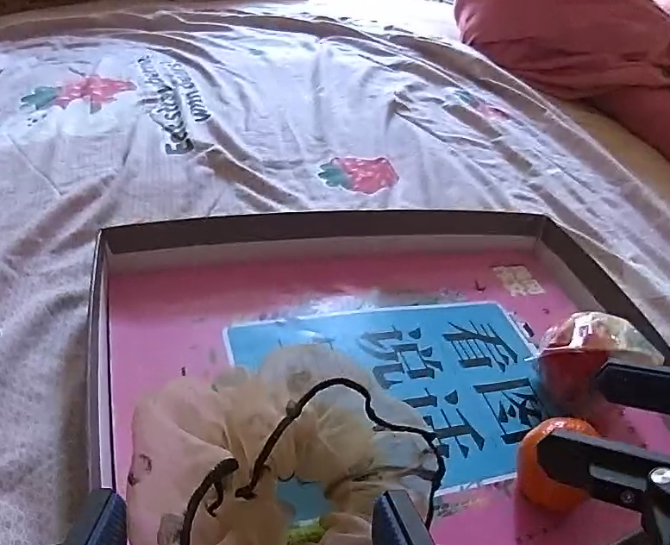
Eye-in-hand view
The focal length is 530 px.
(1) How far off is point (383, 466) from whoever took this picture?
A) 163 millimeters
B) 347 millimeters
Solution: A)
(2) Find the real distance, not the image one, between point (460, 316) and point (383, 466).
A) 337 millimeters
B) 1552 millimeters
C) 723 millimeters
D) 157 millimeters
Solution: D)
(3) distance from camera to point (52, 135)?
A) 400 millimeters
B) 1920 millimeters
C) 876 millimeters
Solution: A)
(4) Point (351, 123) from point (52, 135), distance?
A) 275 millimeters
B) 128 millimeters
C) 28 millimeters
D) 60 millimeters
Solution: A)
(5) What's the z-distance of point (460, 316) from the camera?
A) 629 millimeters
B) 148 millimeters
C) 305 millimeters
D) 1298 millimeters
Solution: C)
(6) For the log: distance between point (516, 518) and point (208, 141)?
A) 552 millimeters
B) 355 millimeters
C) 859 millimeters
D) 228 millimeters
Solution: B)
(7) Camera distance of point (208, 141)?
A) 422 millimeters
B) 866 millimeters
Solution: A)
